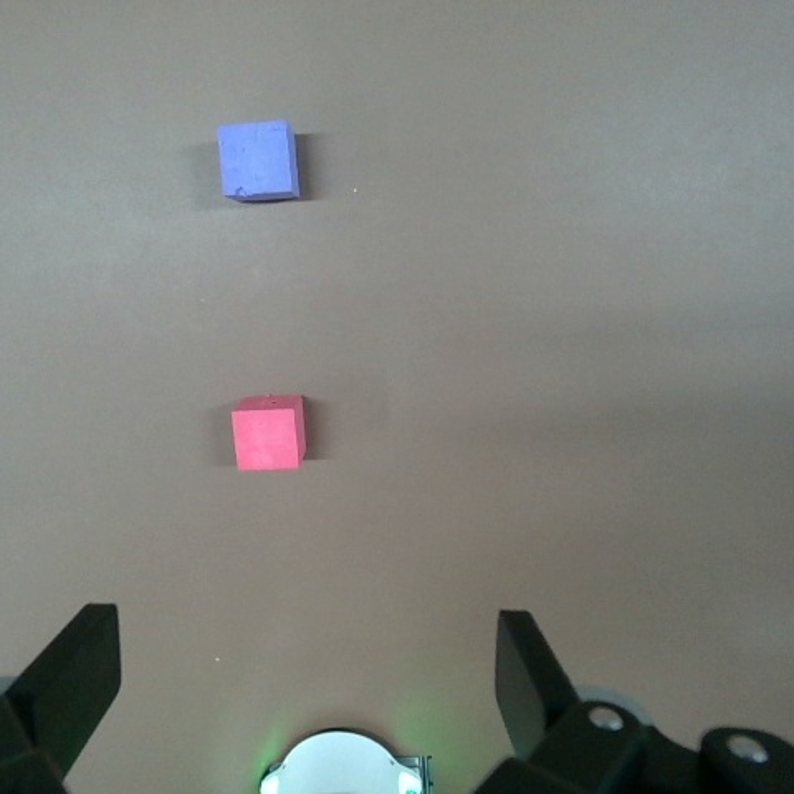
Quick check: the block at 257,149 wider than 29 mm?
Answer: Yes.
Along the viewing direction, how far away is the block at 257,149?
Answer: 55.0 cm.
